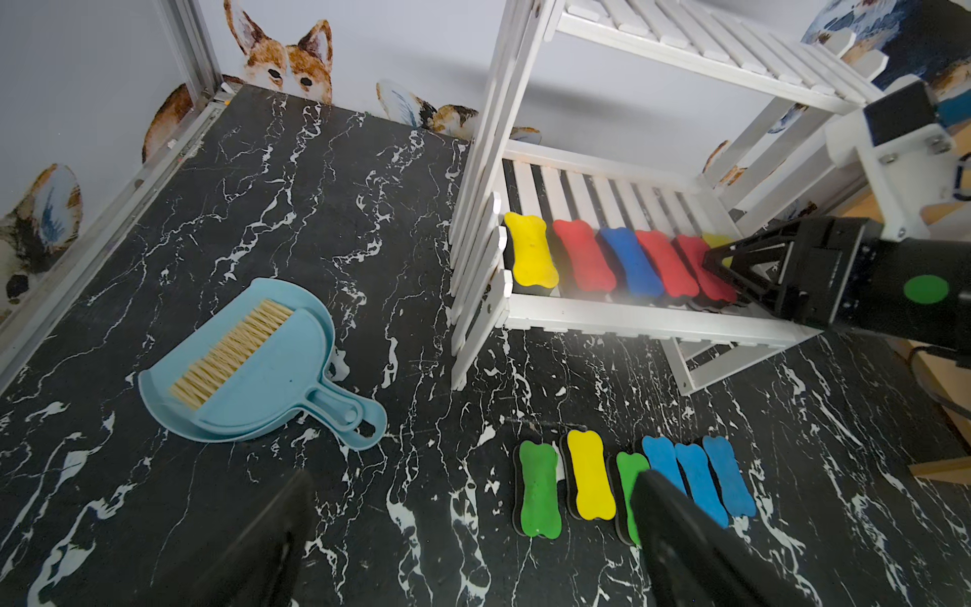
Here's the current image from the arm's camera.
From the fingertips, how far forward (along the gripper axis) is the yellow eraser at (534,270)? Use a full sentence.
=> Moving straight along its axis, the tool tip reaches the level of the yellow eraser at (534,270) after 173 mm.
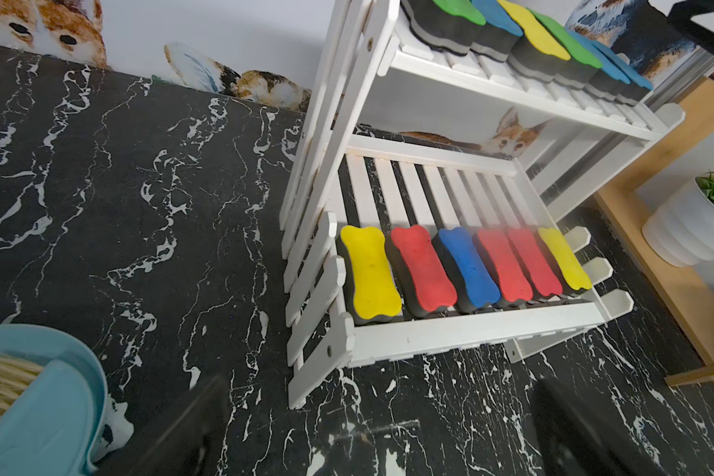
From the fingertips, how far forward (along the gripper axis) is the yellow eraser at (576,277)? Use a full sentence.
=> Moving straight along its axis, the tool tip reaches the level of the yellow eraser at (576,277) after 203 mm.
